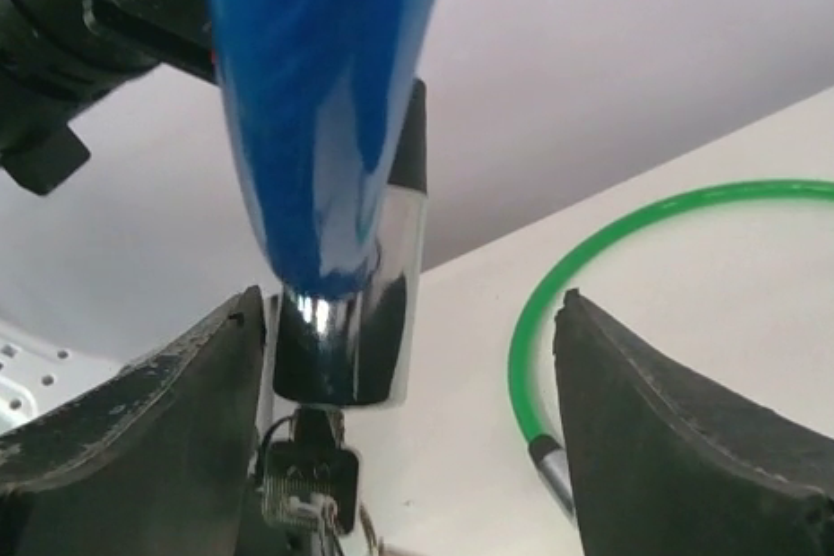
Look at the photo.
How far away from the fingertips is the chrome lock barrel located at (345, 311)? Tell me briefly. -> Roughly 2.3cm.
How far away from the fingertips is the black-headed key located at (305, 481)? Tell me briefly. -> Roughly 3.7cm.
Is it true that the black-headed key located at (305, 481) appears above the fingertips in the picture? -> No.
